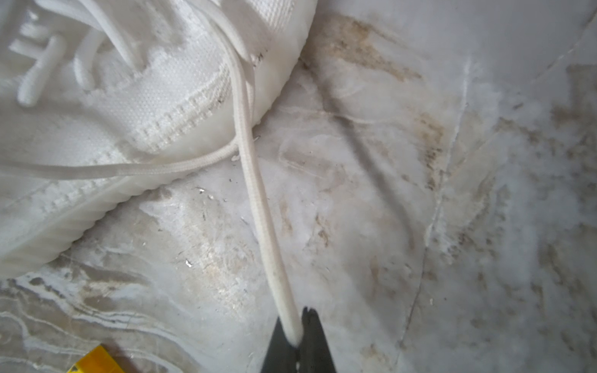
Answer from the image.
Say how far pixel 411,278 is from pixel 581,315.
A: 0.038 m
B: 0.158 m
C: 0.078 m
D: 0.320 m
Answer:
C
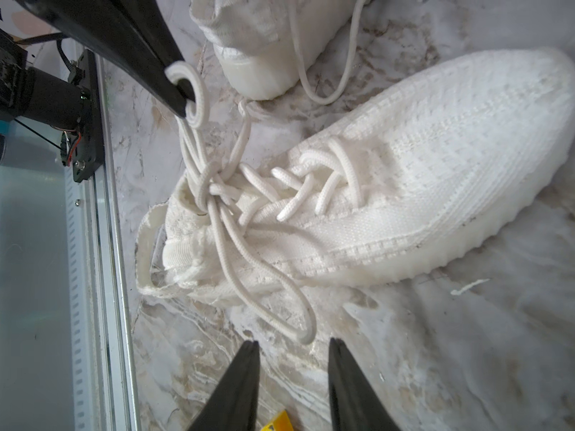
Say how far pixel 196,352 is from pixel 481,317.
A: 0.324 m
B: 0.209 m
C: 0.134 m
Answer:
B
